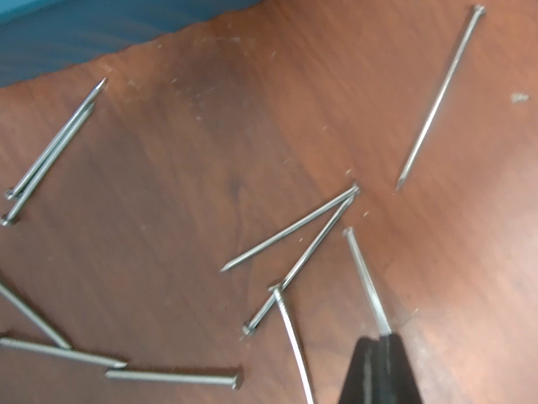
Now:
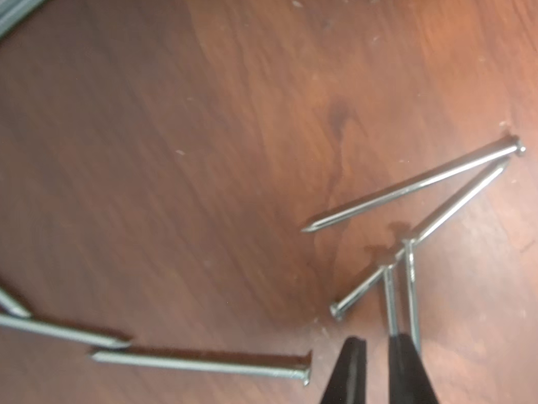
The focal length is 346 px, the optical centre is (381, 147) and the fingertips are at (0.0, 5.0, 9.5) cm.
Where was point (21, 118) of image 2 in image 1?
[58, 220]
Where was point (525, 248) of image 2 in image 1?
[386, 265]
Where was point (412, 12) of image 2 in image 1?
[270, 105]
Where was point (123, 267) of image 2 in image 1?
[119, 309]
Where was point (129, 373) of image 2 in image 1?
[129, 386]
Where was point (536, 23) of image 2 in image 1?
[358, 94]
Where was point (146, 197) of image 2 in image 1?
[128, 260]
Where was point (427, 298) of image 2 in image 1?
[318, 314]
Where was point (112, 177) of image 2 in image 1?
[108, 249]
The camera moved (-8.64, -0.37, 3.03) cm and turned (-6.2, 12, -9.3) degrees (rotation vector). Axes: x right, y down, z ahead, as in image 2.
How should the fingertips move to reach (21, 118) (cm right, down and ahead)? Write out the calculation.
Match in image 1: (58, 220)
Lens distortion: small
Without the rotation = (58, 220) rotated by (6.2, -12, 9.3) degrees = (-116, 123)
Parallax in x = -116 - 21 = -137 px
Pixels from centre = -116 - 381 = -497 px
Depth = (focal length * move right - pixels from centre * move ahead) / parallax = (346 * (-8.64) - (-497) * 3.03) / (-137) = (-2989.44 - (-1505.91)) / (-137) = -1483.53 / (-137) = 10.8 cm
Right of the camera = (x - centre x) * depth / focal length = (21 - 381) * 10.8 / 346 = -11.2 cm
Down from the camera = (y - centre y) * depth / focal length = (118 - 147) * 10.8 / 346 = -0.9 cm
From the fingertips = (right, down, depth) - fingertips = (-11.2, -0.9, 10.8) - (0.0, 5.0, 9.5) = (-11.2, -5.9, 1.3) cm
Is that point where the fingertips would close? no
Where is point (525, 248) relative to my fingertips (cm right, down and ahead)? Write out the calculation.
Match in image 1: (386, 265)
Lens distortion: small
Without the rotation = (386, 265) rotated by (6.2, -12, 9.3) degrees = (298, 220)
Parallax in x = 298 - 525 = -227 px
Pixels from centre = 298 - 381 = -83 px
Depth = (focal length * move right - pixels from centre * move ahead) / parallax = (346 * (-8.64) - (-83) * 3.03) / (-227) = (-2989.44 - (-251.49)) / (-227) = -2737.95 / (-227) = 12.1 cm
Right of the camera: about 5.1 cm
Down from the camera: about 3.3 cm
From the fingertips = (right, down, depth) - fingertips = (5.1, 3.3, 12.1) - (0.0, 5.0, 9.5) = (5.1, -1.7, 2.6) cm
Is that point where the fingertips would close? no
